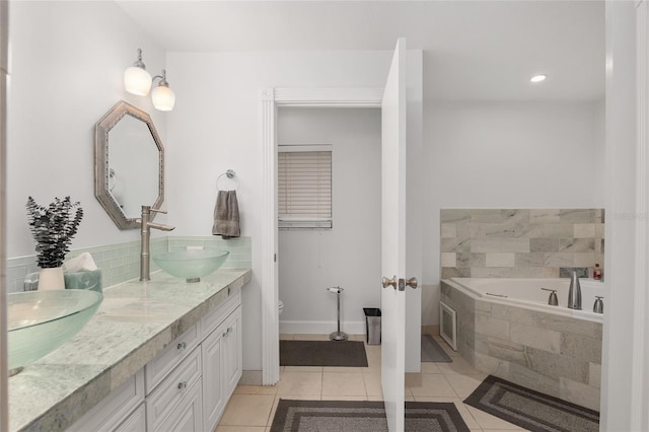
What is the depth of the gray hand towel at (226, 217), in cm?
208.0
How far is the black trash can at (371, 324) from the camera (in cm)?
284.8
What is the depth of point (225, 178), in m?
2.178
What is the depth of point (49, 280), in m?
1.130
